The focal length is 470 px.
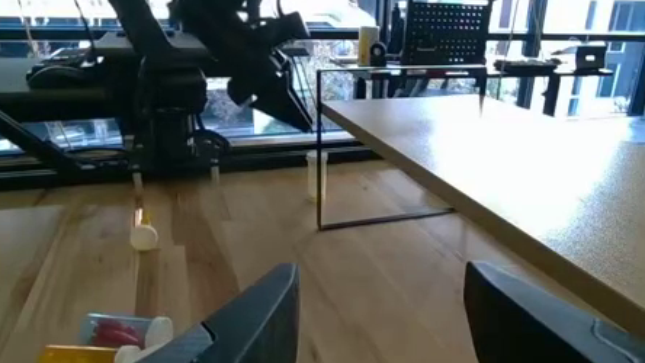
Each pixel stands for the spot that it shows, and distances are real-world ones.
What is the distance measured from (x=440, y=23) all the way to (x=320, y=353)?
2.179 m

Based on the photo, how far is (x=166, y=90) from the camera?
2.145ft

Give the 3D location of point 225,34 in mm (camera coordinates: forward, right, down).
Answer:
(566, -113, -173)

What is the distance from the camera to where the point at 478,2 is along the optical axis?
2.265m

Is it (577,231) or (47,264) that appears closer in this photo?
(577,231)

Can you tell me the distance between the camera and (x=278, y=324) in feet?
0.263

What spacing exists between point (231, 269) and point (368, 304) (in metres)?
0.139

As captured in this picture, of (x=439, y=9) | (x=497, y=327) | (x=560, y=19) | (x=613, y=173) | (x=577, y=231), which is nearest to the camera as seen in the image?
(x=497, y=327)

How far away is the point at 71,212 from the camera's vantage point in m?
0.575

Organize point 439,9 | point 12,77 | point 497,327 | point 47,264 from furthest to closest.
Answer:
point 439,9
point 12,77
point 47,264
point 497,327

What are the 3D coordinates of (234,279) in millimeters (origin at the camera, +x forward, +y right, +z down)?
(440, -81, 92)

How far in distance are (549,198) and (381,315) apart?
0.189 metres

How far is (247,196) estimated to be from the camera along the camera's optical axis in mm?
633

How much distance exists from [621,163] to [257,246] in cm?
34.2

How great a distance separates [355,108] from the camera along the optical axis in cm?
47.0

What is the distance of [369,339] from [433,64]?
2135 mm

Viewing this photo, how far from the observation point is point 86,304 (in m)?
0.402

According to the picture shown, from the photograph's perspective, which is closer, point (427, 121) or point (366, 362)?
point (366, 362)

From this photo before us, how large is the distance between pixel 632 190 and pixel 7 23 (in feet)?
11.509

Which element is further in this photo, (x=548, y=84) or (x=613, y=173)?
(x=548, y=84)

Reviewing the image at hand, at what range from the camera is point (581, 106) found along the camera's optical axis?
14.242 ft

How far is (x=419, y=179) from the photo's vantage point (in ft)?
0.982

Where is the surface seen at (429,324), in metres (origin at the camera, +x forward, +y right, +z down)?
(0.378, 0.088, 0.118)
